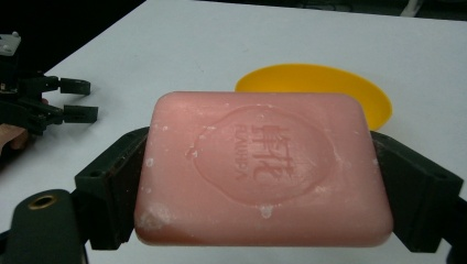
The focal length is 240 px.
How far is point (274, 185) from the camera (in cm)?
7.0
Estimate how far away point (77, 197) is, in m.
0.06
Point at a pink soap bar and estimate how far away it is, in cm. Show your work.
Location: (261, 174)
Opposite edges: (144, 168), (379, 170)
Apparent size = √((379 - 144)² + (170 - 168)²) = 235 px
True size ≈ 7.4 cm
Distance from the camera = focal length · true size / apparent size = 240 · 7.4 / 235 = 7.6 cm
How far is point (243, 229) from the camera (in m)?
0.07
